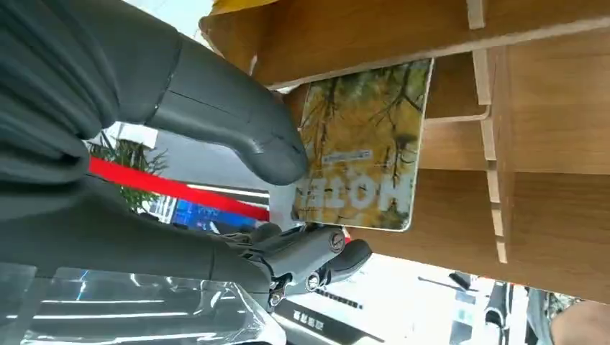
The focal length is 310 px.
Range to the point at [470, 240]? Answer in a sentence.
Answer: Relative to the camera, the point at [470, 240] sits at a depth of 0.201 m.
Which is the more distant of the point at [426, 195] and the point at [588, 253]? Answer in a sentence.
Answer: When the point at [426, 195] and the point at [588, 253] are compared by camera distance, the farther is the point at [426, 195].
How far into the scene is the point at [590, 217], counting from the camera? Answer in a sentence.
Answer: The photo places the point at [590, 217] at a depth of 0.170 m.
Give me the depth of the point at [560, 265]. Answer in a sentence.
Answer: The point at [560, 265] has a depth from the camera of 0.168 m.
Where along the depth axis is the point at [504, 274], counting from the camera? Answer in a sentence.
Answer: The point at [504, 274] has a depth from the camera of 0.181 m.
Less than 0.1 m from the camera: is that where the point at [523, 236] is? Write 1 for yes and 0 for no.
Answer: 0
